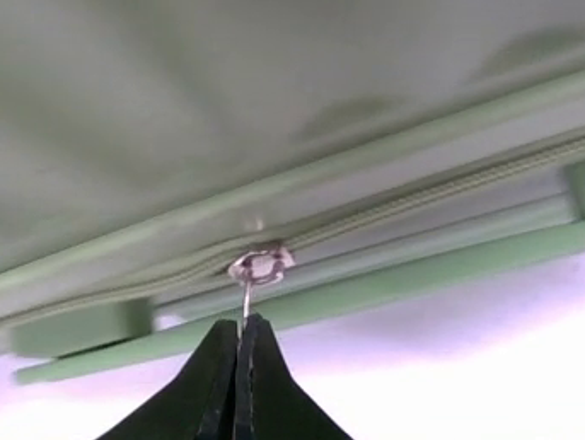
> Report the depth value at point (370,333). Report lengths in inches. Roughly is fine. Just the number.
11
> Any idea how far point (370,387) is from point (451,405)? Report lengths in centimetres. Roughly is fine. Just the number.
3
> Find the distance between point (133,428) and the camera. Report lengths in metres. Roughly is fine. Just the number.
0.09
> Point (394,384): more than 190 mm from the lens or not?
yes
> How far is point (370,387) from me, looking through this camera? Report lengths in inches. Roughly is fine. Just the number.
10
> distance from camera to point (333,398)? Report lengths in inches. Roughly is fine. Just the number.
11
